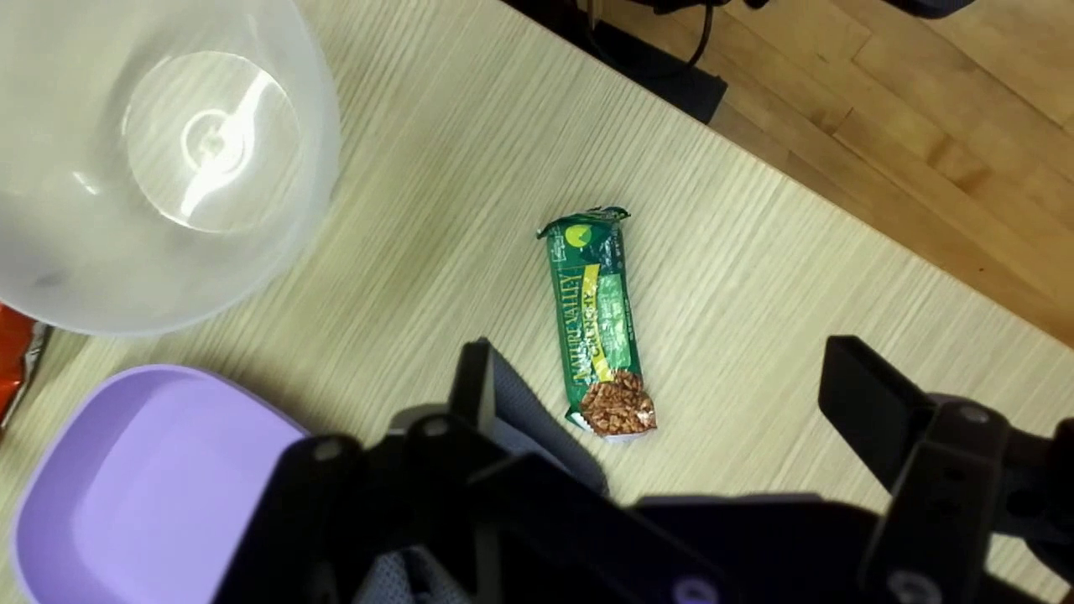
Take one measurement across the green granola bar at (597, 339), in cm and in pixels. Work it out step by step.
Actual span: about 13.1 cm
Edges: (582, 212), (610, 440)
Apparent span = sqrt((610 - 582)^2 + (440 - 212)^2) = 230 px
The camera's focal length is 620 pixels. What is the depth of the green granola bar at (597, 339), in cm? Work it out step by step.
Depth = focal length * actual span / apparent span = 620 * 13.1 / 230 = 35.3 cm
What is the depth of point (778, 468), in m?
0.368
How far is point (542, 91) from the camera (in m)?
0.356
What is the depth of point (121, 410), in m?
0.374
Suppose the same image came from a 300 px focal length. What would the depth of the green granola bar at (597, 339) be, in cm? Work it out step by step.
Depth = focal length * actual span / apparent span = 300 * 13.1 / 230 = 17.1 cm
